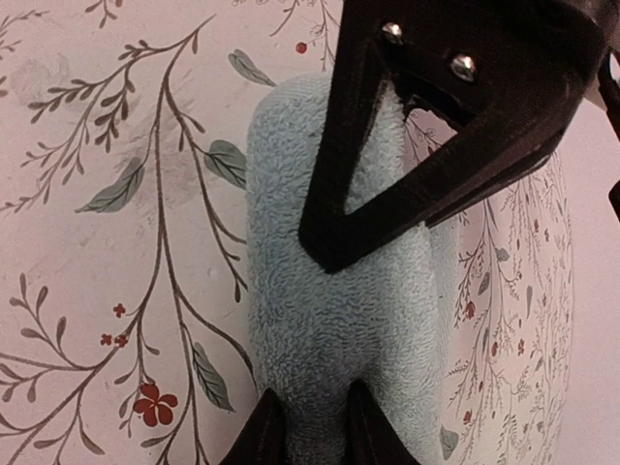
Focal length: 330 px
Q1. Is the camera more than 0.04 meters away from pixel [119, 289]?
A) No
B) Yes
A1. B)

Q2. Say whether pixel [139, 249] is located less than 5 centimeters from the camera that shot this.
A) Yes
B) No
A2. B)

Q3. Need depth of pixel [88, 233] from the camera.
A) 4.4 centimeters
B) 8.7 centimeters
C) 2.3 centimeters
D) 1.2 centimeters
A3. B)

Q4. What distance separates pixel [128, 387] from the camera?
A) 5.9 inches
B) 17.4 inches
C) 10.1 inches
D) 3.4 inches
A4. D)

